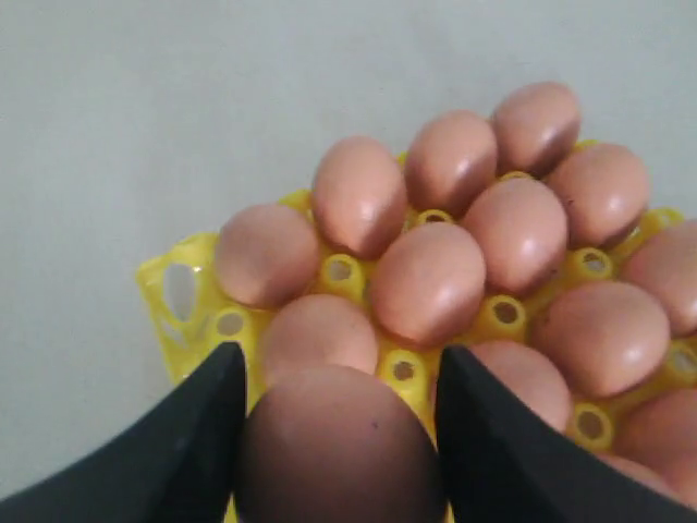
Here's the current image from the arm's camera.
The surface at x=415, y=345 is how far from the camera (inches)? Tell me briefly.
Roughly 7.7 inches.
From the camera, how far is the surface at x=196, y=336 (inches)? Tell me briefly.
Around 8.4 inches.
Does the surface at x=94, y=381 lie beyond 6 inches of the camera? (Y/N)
Y
